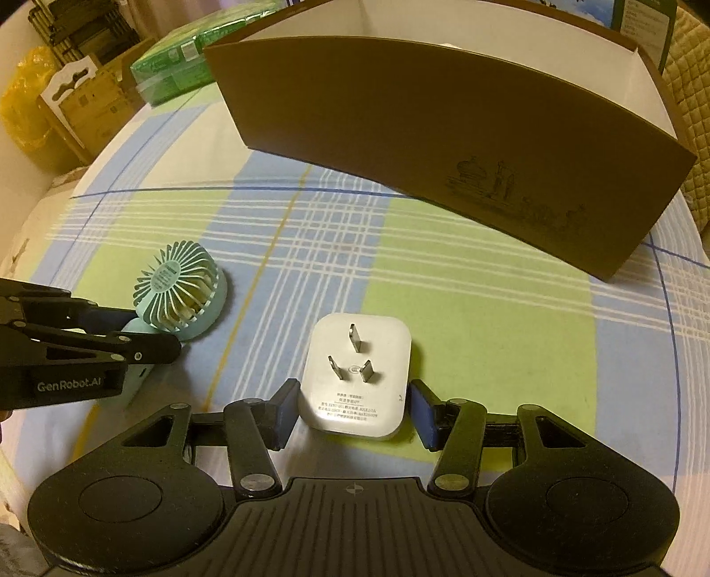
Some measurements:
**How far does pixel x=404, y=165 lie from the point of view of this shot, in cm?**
20.9 cm

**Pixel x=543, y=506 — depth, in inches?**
1.8 in

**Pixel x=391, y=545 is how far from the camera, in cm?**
4.2 cm

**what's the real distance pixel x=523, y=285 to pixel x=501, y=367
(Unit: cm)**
5.7 cm

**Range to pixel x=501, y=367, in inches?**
6.6 in

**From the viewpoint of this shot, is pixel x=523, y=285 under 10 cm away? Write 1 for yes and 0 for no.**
0

